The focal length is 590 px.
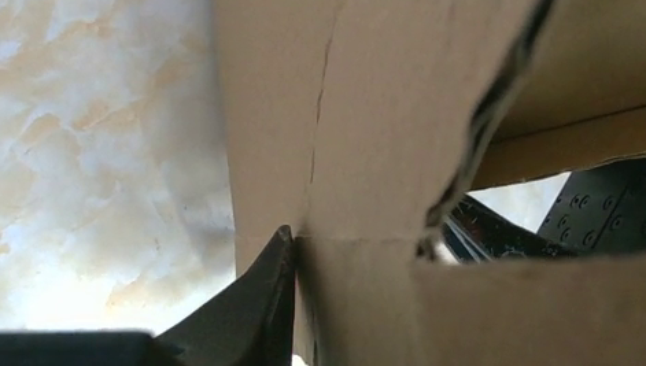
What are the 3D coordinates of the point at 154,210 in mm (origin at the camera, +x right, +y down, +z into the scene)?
(-66, 11, 233)

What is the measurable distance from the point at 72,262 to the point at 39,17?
0.089 m

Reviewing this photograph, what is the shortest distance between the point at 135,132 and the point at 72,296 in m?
0.065

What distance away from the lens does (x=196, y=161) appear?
0.239 m

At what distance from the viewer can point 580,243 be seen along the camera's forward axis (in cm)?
22.2

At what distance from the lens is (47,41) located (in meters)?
0.208

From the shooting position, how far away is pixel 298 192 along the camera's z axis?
157 millimetres

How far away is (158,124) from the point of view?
23.0 centimetres

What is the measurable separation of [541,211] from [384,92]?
0.244 meters

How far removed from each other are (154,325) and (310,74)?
13.5 centimetres

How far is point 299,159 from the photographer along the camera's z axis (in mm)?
157

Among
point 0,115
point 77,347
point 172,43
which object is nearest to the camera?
point 77,347

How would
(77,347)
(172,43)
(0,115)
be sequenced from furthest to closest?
(172,43), (0,115), (77,347)

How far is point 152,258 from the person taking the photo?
0.770ft

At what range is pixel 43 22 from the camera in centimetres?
20.7

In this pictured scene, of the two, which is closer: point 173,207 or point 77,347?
point 77,347

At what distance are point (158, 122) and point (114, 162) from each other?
2.2 centimetres

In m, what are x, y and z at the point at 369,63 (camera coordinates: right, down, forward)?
(0.010, -0.026, 0.127)

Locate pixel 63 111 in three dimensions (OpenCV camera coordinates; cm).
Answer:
(-9.4, -2.6, 21.3)

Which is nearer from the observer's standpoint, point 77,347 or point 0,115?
point 77,347

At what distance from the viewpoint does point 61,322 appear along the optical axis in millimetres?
221

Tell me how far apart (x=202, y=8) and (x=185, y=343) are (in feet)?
0.600
